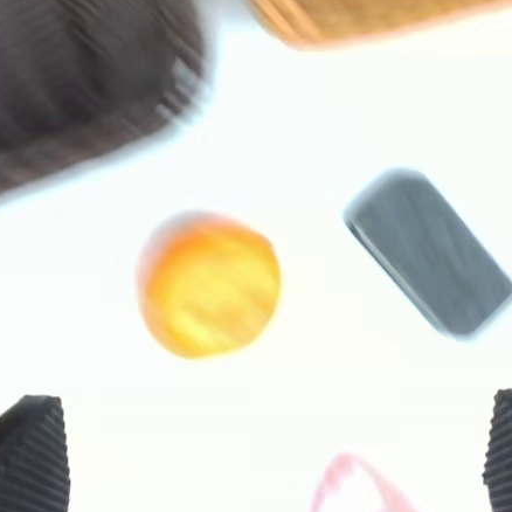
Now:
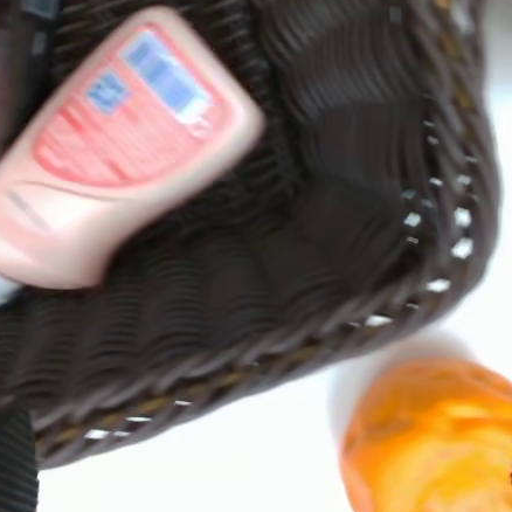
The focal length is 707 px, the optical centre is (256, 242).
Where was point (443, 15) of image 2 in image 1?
out of view
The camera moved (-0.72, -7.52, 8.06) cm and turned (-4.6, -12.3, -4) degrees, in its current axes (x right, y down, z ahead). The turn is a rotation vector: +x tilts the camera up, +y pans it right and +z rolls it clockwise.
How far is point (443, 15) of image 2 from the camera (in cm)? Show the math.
Same point in image 1: out of view, so can't triangulate
Depth ≈ 16.1 cm
